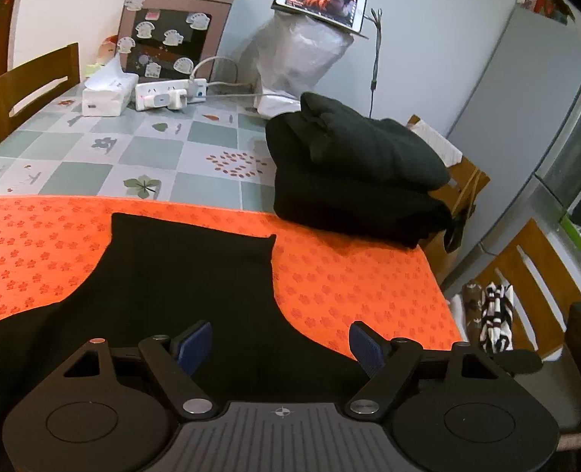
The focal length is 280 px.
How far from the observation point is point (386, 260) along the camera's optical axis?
397 mm

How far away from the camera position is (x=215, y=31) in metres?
0.550

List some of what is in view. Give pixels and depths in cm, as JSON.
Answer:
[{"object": "black garment", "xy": [179, 280], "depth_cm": 24.4}, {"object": "table", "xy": [96, 151], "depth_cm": 36.2}, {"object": "orange mat", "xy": [361, 280], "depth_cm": 34.8}]

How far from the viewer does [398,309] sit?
334 mm

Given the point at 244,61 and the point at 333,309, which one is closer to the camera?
the point at 333,309

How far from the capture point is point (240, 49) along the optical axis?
76.9 cm

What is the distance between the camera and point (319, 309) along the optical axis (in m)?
0.292

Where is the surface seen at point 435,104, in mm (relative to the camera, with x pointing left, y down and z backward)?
(-655, -599, -1053)

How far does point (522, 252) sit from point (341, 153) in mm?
839

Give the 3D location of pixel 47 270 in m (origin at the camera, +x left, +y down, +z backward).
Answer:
(0.240, 0.030, -0.200)

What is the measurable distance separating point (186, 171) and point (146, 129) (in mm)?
165

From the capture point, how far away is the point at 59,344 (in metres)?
0.154

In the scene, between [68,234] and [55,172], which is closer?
[68,234]

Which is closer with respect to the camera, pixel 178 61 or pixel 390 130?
pixel 390 130

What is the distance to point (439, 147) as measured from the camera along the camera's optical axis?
923mm

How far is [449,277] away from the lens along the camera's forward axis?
3.570ft

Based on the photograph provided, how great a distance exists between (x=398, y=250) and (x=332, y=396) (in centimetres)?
27.8

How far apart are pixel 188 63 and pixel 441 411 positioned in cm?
78.7
